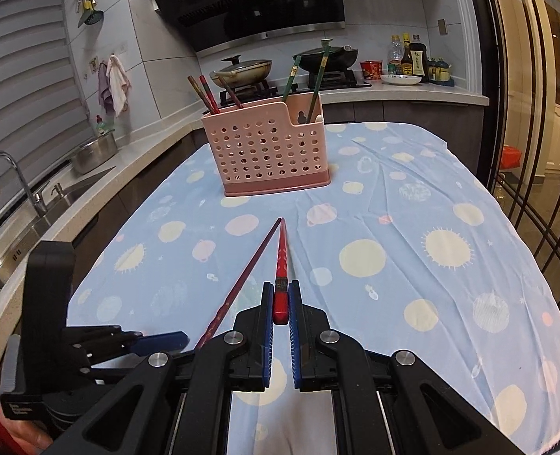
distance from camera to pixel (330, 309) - 21.2cm
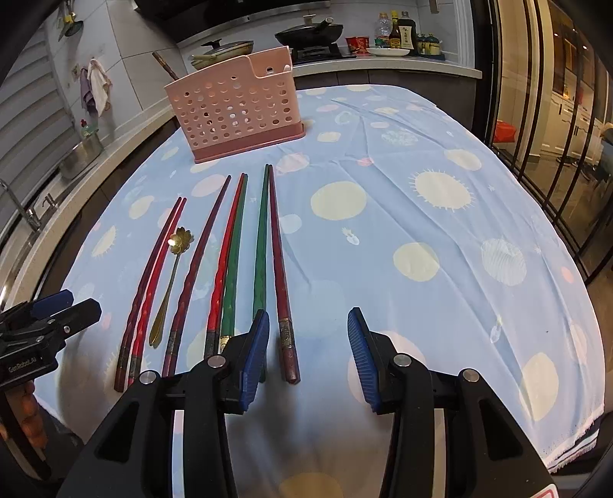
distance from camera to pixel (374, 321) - 13.6cm
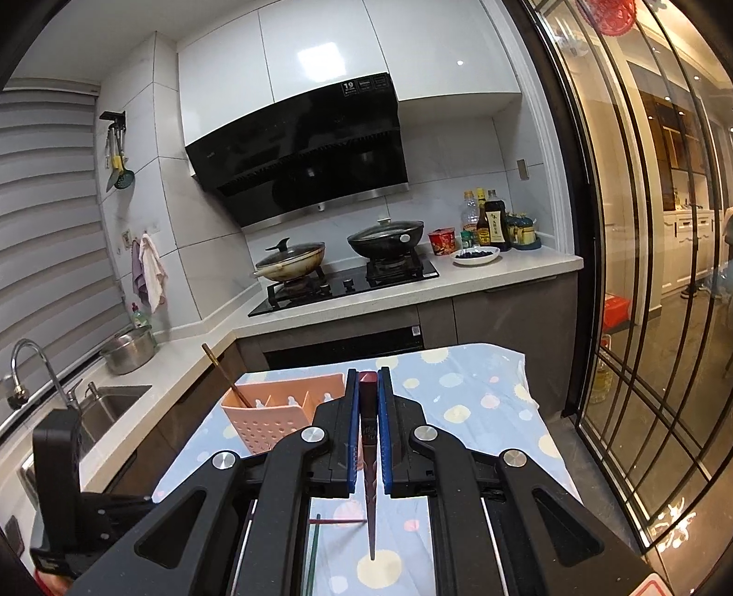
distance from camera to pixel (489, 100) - 91.3cm
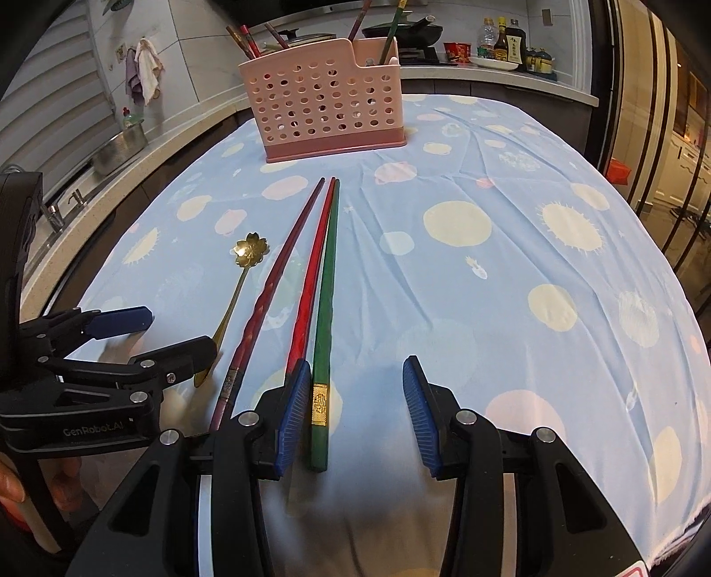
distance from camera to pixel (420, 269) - 16.4cm
